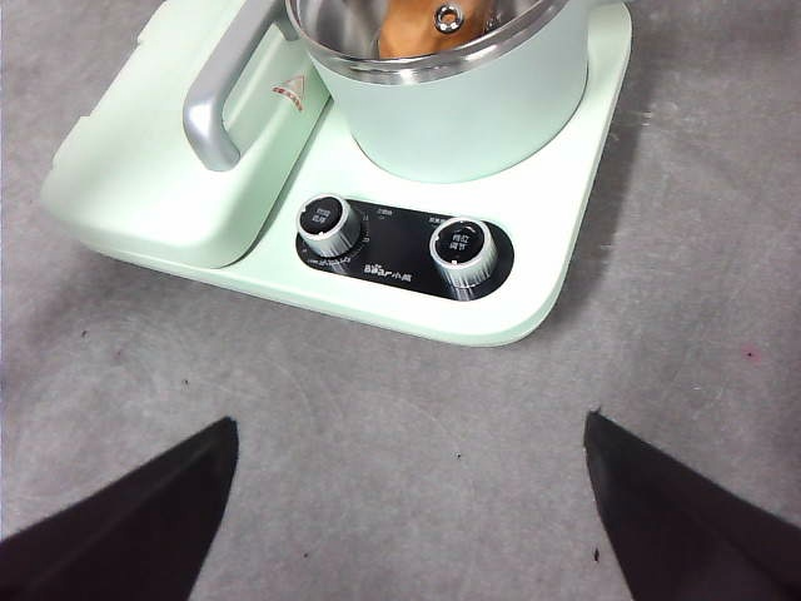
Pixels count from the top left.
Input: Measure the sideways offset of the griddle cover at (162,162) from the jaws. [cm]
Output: Something like 16.2 centimeters left.
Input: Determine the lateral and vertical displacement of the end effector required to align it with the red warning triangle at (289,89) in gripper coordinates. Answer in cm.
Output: The gripper should go 7.9 centimeters left and 6.6 centimeters up.
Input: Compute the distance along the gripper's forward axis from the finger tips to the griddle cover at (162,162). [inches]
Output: 10.8 inches along the approach axis.
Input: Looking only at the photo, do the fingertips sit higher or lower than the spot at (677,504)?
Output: The fingertips are higher in the photo.
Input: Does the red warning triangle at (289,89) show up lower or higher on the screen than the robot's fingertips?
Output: In the frame, the red warning triangle at (289,89) appears higher than the robot's fingertips.
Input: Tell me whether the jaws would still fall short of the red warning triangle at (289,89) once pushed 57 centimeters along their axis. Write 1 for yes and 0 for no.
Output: 0
